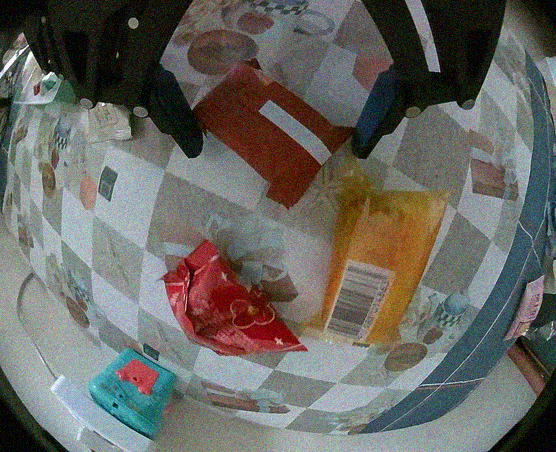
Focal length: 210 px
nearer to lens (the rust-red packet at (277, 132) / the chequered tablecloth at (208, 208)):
The rust-red packet.
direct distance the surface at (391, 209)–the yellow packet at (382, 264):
24 mm.
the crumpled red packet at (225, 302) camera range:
106 mm.
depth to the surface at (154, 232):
131 mm.
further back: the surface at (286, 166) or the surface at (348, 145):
The surface at (348, 145).
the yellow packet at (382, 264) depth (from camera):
85 mm.
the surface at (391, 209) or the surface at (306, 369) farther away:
The surface at (306, 369).
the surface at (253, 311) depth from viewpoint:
114 mm.
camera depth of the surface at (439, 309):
130 mm.
